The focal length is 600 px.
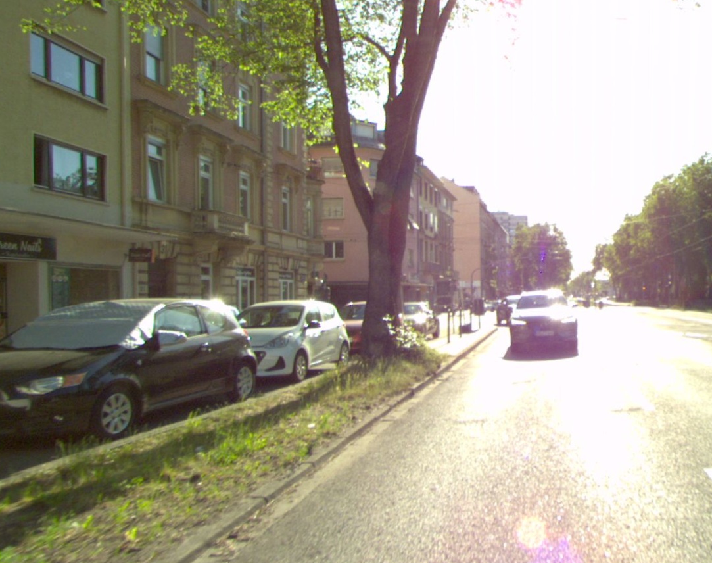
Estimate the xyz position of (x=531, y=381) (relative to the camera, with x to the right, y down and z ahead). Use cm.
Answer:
(346, 197, 1131)

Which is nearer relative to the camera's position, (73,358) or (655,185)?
(73,358)

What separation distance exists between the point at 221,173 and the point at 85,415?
763 inches

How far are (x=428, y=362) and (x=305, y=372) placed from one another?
225 cm

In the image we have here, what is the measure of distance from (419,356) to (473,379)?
3.95ft

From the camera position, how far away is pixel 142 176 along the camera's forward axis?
21.3 metres

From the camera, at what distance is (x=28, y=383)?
6897 mm

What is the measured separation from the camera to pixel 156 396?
25.6 ft

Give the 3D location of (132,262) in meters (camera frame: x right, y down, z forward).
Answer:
(-6.01, -0.49, 20.36)

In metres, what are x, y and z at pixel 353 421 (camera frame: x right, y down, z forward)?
(0.06, 1.82, 8.10)

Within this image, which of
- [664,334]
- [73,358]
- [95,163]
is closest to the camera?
[73,358]

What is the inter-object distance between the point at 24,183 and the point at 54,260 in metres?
1.92

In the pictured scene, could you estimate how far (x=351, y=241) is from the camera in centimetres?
4622

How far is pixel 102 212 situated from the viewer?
19790 mm

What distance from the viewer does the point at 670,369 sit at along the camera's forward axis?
33.3 feet

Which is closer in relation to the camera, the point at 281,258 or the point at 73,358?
the point at 73,358

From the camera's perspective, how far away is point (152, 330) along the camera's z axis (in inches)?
320

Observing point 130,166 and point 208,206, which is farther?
point 208,206

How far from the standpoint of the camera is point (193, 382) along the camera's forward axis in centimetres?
849

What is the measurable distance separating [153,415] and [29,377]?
4.57 feet

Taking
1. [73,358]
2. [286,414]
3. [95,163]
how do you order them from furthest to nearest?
[95,163]
[286,414]
[73,358]

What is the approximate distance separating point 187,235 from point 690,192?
5848 cm

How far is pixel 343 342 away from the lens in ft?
44.7
